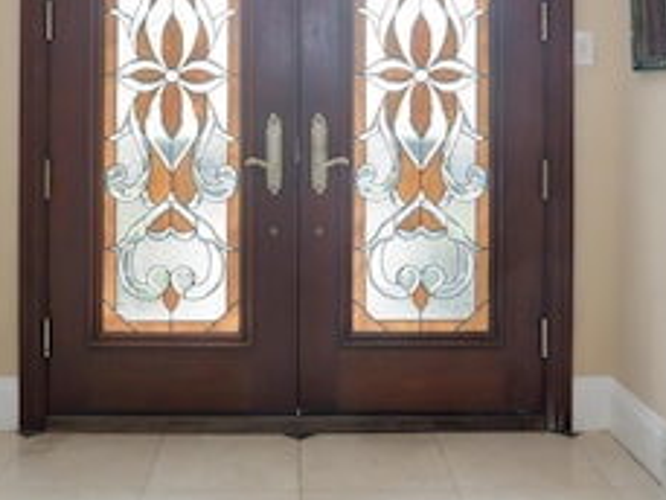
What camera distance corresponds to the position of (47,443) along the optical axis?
3.58m

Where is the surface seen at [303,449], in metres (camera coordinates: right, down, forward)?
(-0.11, 0.68, 3.55)

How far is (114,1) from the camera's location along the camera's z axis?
3.51 metres

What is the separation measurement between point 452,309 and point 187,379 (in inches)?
40.0

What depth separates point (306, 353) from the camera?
146 inches

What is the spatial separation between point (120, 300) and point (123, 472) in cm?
66

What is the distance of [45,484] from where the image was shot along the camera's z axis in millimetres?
3210

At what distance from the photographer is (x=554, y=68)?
360cm

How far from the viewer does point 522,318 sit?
3.73m

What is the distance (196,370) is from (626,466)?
1539 mm

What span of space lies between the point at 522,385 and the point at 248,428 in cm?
102

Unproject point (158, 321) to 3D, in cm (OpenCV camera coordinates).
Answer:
(-65, 25, 369)

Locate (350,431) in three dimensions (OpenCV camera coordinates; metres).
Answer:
(0.06, 0.65, 3.72)

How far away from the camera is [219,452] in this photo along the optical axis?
350 centimetres

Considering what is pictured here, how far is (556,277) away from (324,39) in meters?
1.23

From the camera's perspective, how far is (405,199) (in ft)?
12.0

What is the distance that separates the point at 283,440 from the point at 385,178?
1.01 metres

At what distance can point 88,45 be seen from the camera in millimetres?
3521
